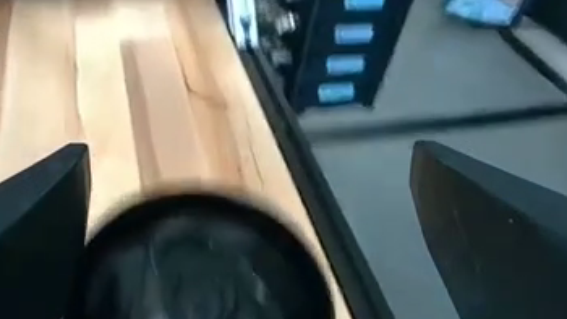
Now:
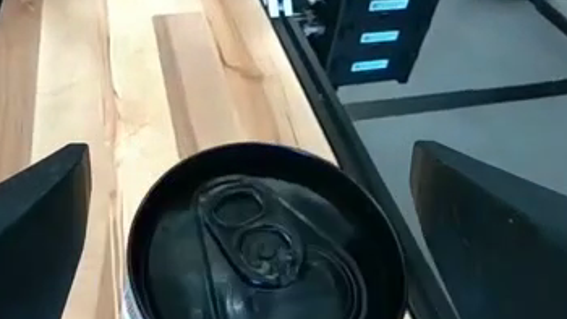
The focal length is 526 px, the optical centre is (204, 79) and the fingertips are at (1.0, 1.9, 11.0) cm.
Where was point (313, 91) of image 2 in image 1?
[276, 119]
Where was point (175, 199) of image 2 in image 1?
[125, 237]
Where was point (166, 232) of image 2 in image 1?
[108, 271]
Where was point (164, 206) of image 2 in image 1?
[111, 244]
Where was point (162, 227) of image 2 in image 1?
[105, 267]
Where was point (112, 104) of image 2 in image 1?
[76, 128]
